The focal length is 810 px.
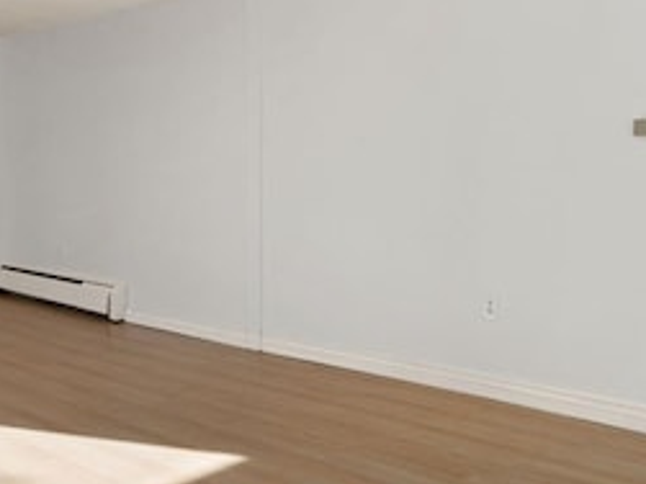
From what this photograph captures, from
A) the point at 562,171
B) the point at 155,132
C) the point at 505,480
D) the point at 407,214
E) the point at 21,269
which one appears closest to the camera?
the point at 505,480

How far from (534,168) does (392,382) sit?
4.96 feet

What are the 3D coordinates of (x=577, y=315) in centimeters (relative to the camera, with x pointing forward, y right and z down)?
(385, 123, 35)

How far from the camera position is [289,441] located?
377 centimetres

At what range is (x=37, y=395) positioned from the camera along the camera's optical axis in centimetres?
473

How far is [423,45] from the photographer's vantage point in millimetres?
4419

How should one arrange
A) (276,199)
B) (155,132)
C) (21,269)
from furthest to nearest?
(21,269)
(155,132)
(276,199)

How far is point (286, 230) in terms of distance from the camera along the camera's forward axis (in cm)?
538

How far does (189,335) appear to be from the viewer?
620 centimetres

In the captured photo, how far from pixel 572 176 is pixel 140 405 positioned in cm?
250

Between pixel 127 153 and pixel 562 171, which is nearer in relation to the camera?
pixel 562 171

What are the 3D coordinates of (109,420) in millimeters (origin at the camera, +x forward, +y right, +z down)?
(4209, -1009, 850)

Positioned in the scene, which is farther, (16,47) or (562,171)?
(16,47)

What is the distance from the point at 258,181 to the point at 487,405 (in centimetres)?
225

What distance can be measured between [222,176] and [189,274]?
84 cm

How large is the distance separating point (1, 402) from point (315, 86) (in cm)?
247

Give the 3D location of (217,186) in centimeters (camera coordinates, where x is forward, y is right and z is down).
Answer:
(590, -72, -41)

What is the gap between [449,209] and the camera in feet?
14.4

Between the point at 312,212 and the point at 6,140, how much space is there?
454 cm

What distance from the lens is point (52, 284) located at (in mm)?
7484

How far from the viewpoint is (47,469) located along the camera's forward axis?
358 cm

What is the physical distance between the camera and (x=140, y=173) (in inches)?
261

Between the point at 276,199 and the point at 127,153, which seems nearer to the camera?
the point at 276,199
